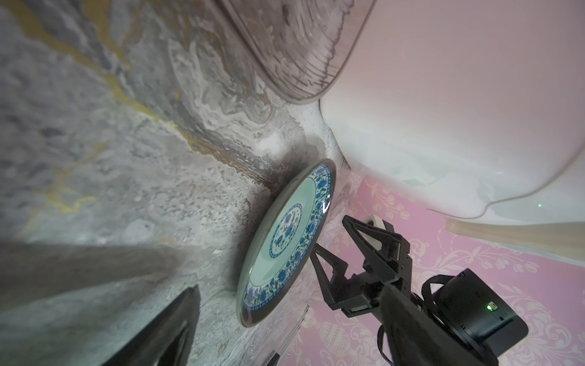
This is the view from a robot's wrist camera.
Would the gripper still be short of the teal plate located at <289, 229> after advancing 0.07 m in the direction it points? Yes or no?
yes
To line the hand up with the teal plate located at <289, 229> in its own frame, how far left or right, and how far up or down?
right: 0.001 m / down: 0.047 m
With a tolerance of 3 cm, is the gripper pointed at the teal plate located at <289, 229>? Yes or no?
no
